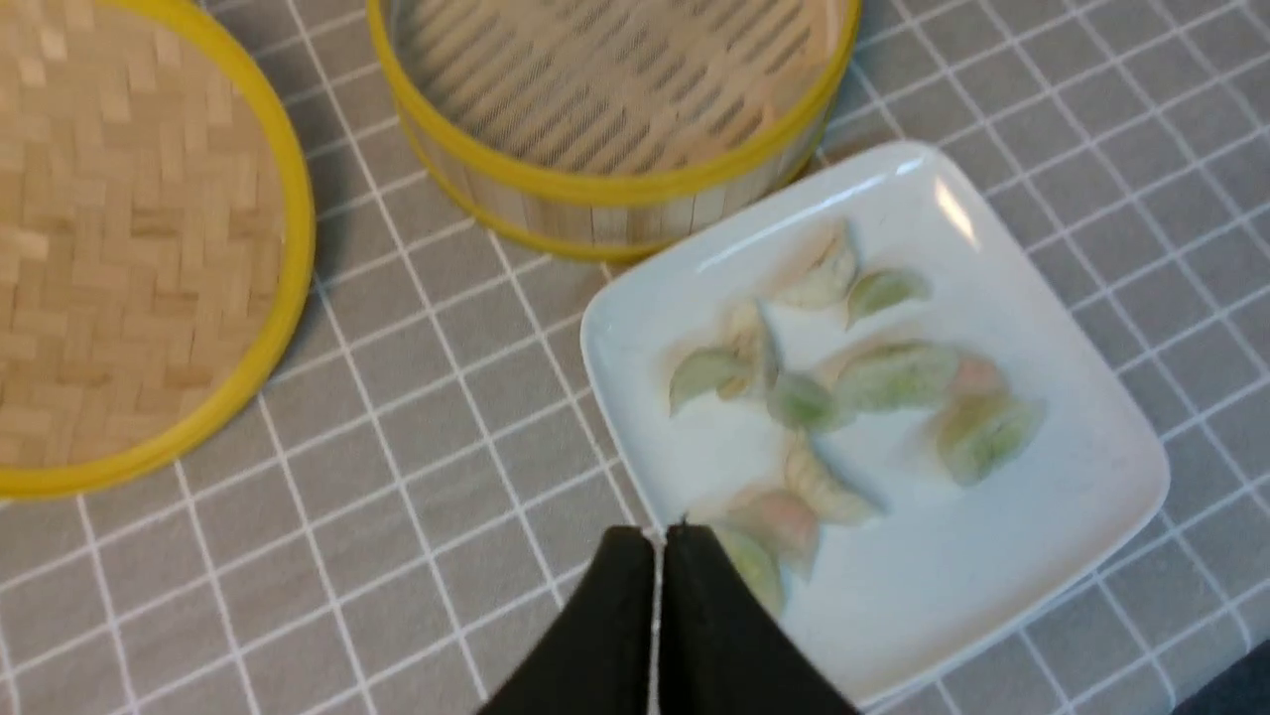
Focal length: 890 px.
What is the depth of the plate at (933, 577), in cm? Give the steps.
Actual span: about 23.9 cm
Opposite edges: (719, 223), (1016, 625)
Span in the image = sqrt((1016 - 719)^2 + (625 - 223)^2) = 500 px
Depth = focal length * actual span / span in the image = 890 * 23.9 / 500 = 42.5 cm
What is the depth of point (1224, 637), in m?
0.426
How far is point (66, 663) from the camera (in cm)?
41.4
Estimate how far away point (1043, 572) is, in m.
0.425
